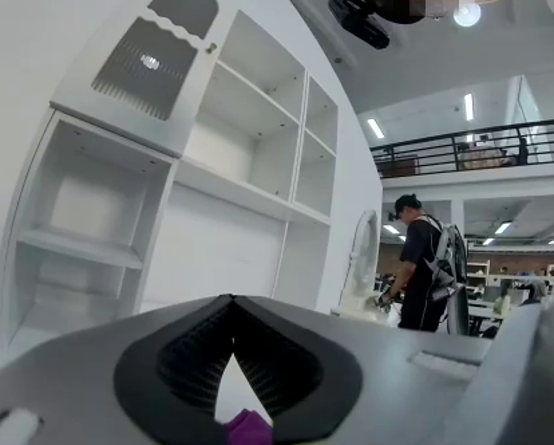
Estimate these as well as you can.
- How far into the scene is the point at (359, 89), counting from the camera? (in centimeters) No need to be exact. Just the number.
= 439
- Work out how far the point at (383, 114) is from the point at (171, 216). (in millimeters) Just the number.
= 5731
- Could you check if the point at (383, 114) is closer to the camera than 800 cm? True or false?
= True.
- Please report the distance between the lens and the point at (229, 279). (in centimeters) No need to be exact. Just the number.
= 82
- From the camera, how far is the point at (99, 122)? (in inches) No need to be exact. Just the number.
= 10
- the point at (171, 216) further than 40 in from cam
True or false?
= False.
